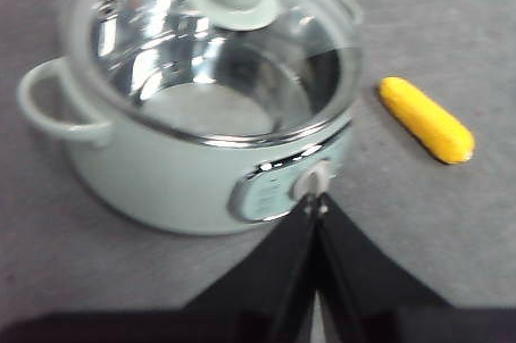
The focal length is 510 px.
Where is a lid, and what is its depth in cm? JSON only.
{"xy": [210, 43], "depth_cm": 50.5}
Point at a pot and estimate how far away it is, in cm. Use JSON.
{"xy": [204, 140], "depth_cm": 33.8}
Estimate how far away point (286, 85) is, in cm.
51.0
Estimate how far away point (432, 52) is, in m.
0.722
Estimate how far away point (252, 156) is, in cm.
35.2
